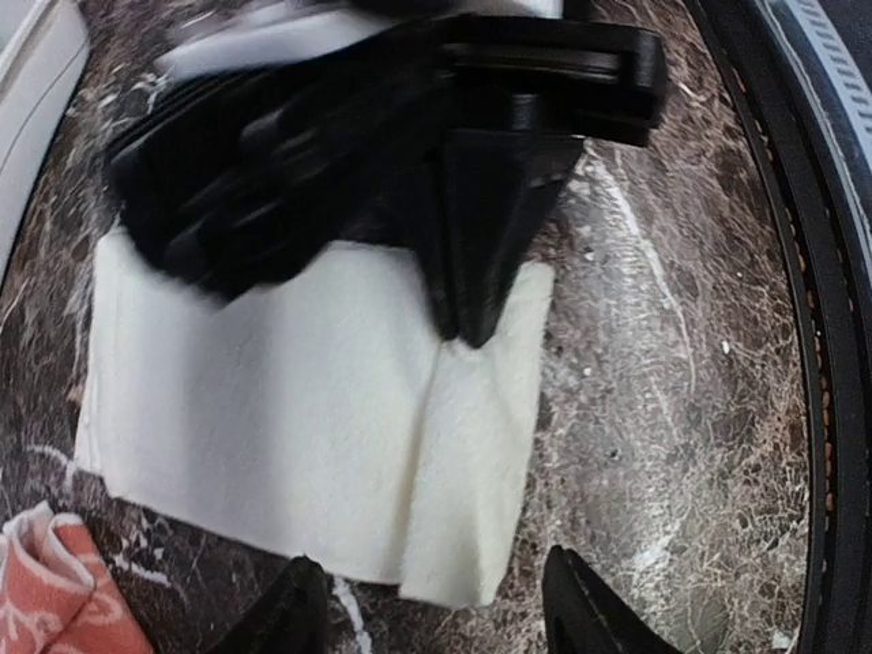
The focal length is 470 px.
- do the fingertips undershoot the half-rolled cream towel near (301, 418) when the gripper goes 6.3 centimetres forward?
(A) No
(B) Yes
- B
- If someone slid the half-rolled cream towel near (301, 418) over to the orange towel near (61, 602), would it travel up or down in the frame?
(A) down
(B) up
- A
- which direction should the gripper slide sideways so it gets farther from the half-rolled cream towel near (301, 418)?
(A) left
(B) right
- B
